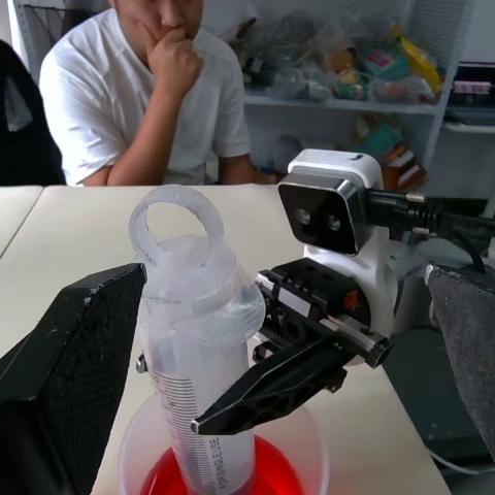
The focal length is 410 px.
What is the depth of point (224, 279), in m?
0.15
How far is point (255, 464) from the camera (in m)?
0.22
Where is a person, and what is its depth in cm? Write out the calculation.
Location: (151, 92)
Opposite edges: (41, 92), (244, 92)
Size in the image = 244 - 41 = 203 px
True size ~ 44.2 cm
Distance from the camera = focal length * true size / size in the image = 410 * 44.2 / 203 = 89.3 cm
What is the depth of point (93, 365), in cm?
7.1
